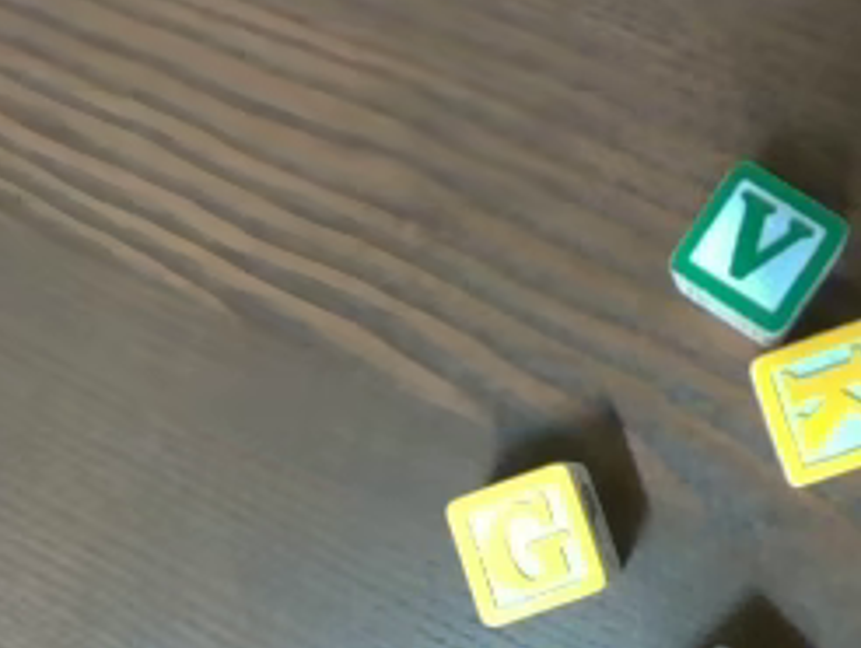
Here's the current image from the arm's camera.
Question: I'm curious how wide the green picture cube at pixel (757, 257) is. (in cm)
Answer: 3.0

